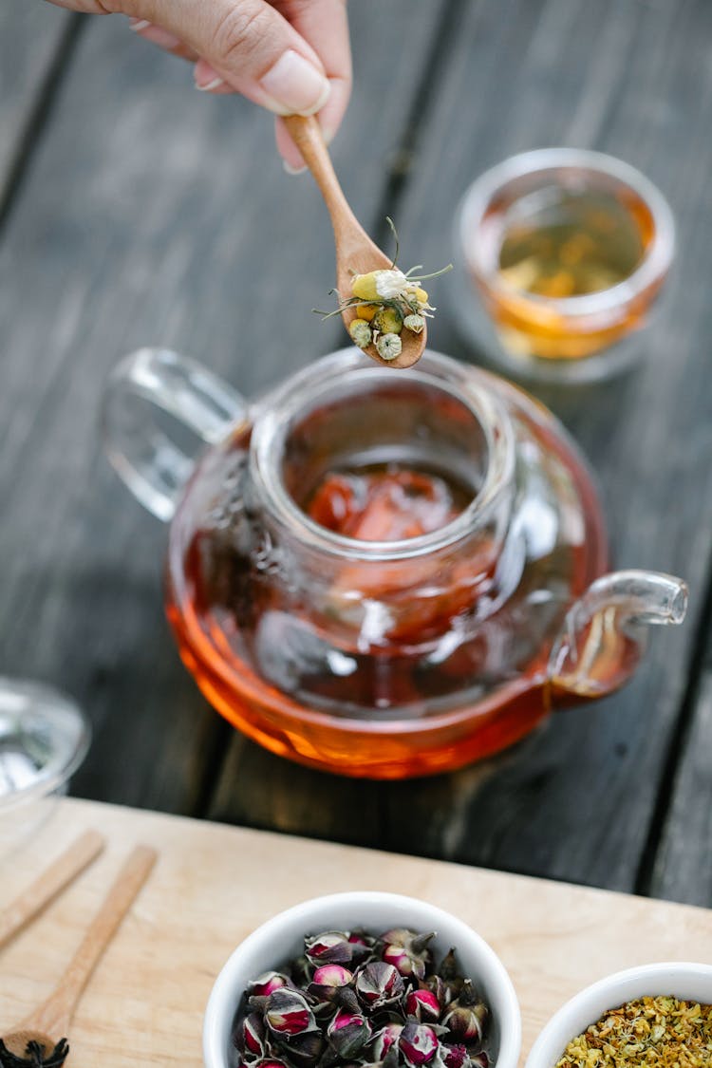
Work out how far the second wooden spoon seen at (348, 235) is from the camera's viewpoint.
56.0cm
Work out how far the surface at (496, 140) is from the camera's viewpoint.
75.4cm
Work out how far the clear glass dish seen at (545, 315) is from the camera's viewpoint.
69.0cm
Work out how far the surface at (9, 167) is from the camera's viewpoint.
76.3cm
